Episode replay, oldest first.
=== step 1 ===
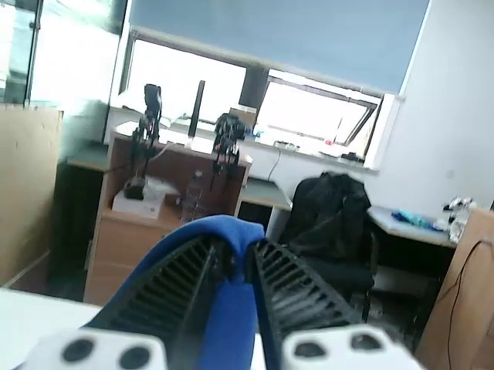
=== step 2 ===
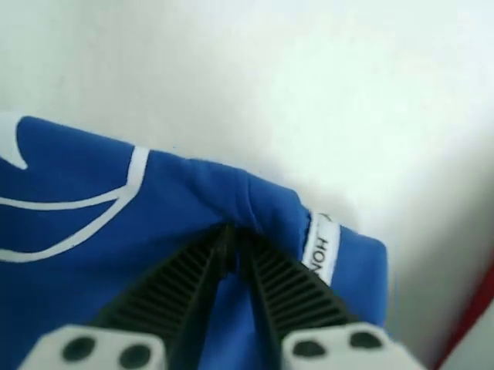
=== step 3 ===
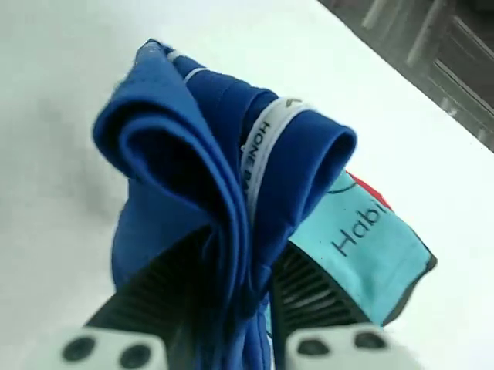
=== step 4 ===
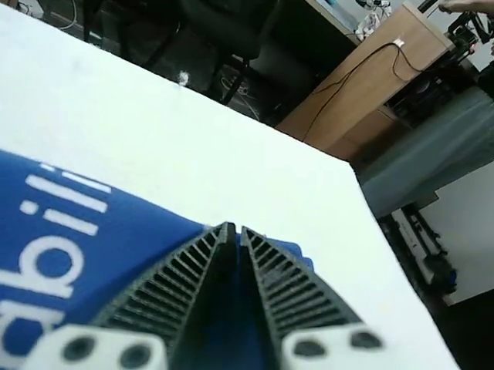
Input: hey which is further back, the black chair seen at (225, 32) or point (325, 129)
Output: point (325, 129)
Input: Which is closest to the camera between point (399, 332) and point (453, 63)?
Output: point (399, 332)
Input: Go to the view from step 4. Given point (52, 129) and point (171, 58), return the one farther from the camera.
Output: point (171, 58)
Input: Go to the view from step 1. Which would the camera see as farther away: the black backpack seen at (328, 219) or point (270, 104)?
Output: point (270, 104)
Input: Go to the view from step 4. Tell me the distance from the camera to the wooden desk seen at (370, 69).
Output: 1.46 m
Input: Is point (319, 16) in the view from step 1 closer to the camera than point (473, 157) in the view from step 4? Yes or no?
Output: no
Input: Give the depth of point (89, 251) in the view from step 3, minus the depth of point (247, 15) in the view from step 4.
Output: -1.14 m
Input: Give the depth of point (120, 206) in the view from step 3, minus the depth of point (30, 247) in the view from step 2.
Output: 0.17 m
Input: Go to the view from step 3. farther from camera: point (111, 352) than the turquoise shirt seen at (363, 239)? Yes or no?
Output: no
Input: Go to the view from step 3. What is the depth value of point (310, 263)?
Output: 0.11 m
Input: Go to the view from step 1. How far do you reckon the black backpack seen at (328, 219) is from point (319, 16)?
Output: 1.32 m
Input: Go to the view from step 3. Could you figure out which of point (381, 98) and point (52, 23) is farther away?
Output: point (381, 98)
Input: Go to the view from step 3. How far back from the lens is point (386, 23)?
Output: 1.29 m
